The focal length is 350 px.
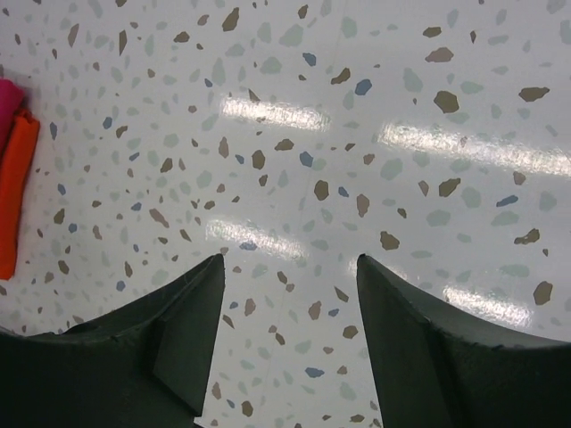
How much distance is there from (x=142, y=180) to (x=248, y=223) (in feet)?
0.460

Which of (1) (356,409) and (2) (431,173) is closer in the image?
(2) (431,173)

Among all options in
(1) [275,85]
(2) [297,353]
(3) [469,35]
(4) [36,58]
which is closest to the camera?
(3) [469,35]

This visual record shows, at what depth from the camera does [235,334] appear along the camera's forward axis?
38.4 centimetres

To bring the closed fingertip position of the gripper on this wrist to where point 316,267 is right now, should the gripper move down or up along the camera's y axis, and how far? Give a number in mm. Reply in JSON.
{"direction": "down", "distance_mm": 29}

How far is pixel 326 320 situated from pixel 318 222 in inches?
3.86

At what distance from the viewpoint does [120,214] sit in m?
0.416

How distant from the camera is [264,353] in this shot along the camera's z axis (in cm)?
37.5

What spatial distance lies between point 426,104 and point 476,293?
0.549ft

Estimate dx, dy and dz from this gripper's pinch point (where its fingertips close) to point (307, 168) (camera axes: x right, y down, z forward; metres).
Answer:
(0.015, -0.066, 0.186)

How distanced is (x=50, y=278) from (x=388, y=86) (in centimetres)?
48.4

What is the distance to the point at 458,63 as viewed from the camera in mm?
283

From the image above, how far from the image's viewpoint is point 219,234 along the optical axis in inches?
14.77

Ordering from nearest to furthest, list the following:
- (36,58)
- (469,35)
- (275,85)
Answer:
(469,35) < (275,85) < (36,58)

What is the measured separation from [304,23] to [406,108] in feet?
0.400

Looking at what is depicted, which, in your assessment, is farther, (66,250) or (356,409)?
(66,250)

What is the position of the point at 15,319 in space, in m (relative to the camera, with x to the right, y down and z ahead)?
(-0.402, 0.146, 0.503)

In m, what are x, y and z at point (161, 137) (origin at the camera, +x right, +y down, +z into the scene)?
(-0.144, -0.090, 0.384)

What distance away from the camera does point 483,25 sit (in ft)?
0.898

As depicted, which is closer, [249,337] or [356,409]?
[356,409]

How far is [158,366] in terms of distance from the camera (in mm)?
77

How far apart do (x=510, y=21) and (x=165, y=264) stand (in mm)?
399

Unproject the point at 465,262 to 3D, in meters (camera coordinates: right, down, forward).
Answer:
(0.148, 0.037, 0.300)

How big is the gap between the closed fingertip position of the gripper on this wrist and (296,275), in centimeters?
20.6

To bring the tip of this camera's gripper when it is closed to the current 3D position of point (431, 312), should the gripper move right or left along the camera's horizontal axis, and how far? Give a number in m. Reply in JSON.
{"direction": "right", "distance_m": 0.036}

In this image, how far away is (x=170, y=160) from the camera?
0.384 m

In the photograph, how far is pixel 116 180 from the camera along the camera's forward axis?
0.411m
